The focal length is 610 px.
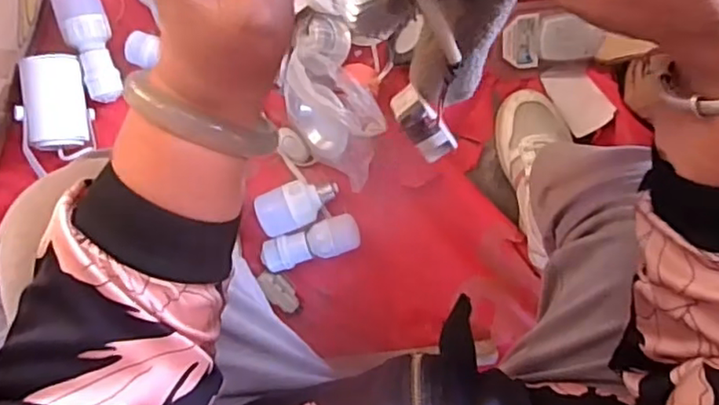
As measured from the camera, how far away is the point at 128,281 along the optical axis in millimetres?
283

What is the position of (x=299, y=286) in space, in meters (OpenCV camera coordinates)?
(-0.081, 0.114, 0.828)

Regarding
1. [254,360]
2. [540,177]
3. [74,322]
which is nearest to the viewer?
[74,322]

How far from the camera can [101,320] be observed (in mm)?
286

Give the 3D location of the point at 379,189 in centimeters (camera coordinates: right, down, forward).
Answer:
(2.6, -1.7, 81.2)

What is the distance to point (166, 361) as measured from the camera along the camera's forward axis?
0.301 metres

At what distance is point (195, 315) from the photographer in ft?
1.018

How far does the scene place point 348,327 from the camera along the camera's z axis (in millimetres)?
833

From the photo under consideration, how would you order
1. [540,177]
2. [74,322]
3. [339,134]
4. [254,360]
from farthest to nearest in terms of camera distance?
[339,134], [540,177], [254,360], [74,322]

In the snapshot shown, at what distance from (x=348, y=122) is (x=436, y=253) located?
0.231 m

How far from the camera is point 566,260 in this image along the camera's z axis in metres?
0.460

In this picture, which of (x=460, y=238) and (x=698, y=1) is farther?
(x=460, y=238)

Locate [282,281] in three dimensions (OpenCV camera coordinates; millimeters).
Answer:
(-103, 105, 816)

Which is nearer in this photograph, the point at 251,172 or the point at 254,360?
the point at 254,360

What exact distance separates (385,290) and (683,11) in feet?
2.194

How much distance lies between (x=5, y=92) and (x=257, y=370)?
557 mm

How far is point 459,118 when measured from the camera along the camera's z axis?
810mm

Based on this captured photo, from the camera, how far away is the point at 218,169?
0.926 ft

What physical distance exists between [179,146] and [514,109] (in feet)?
1.981

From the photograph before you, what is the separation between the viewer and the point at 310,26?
0.769 meters

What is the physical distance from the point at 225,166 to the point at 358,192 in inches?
21.06

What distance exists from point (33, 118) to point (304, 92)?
342 millimetres
